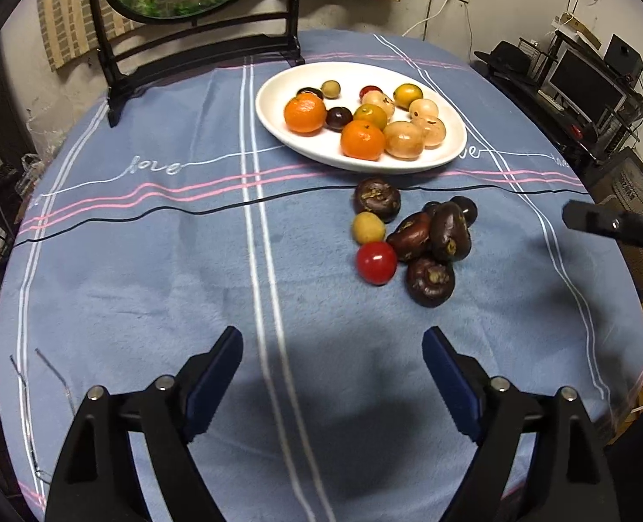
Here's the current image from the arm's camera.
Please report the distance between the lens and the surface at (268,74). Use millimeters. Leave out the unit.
368
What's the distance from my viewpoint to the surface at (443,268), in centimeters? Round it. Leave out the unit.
19
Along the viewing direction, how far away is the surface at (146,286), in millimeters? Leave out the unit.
185
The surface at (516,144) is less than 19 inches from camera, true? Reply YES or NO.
YES
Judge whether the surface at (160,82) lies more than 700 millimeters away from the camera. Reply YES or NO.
NO
